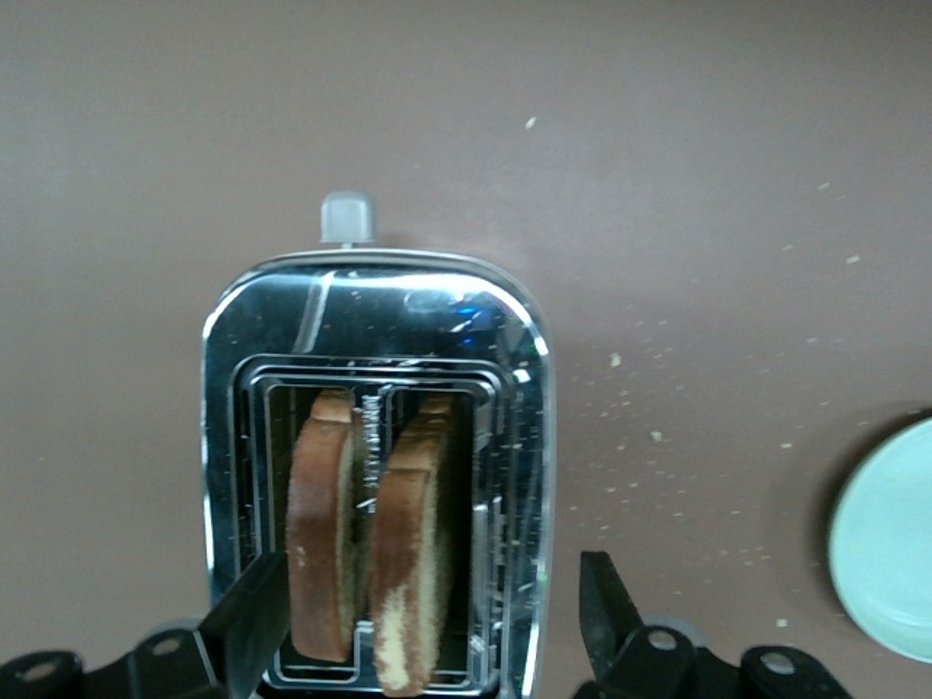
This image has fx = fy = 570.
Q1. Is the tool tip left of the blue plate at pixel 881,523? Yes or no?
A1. Yes.

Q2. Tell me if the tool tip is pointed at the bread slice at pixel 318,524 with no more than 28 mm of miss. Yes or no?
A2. No.

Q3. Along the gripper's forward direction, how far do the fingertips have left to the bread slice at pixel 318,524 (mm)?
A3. Approximately 41 mm.

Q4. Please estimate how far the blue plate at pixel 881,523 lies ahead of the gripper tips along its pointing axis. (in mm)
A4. Approximately 252 mm.

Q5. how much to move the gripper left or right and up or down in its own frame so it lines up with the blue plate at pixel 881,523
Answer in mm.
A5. 320 mm to the right, 86 mm down.

